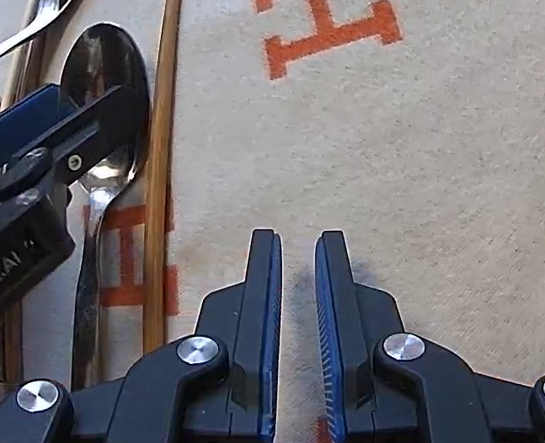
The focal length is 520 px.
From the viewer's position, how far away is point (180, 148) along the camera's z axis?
181 millimetres

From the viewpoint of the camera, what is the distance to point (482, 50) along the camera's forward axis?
13.6 cm

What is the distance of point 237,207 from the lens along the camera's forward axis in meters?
0.166

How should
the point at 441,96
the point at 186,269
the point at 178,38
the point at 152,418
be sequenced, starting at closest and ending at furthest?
the point at 152,418
the point at 441,96
the point at 186,269
the point at 178,38

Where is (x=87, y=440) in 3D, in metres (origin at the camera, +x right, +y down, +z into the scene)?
(-0.028, 0.034, 0.071)

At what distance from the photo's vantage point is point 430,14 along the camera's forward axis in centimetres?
14.5

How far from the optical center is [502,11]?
135 mm

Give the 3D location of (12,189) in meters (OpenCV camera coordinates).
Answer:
(-0.073, -0.006, 0.132)

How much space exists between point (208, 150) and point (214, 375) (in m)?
0.105

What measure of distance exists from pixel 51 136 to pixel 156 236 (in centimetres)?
4.9

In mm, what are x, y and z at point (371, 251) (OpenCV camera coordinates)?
(27, 9, 143)

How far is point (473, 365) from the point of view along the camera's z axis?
0.125 metres

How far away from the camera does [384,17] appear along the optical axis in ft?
0.501

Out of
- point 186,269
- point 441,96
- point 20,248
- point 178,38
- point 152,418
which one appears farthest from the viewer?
point 178,38

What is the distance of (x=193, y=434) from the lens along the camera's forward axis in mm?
75

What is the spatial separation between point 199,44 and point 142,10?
42 millimetres

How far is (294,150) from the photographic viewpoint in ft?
0.525

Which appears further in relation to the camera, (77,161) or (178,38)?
(178,38)

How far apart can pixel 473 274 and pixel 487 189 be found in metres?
0.023

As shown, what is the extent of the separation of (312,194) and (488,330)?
0.213ft

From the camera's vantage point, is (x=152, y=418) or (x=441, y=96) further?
(x=441, y=96)

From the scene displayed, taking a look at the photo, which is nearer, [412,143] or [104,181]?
[412,143]

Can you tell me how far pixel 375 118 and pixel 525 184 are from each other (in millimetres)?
49
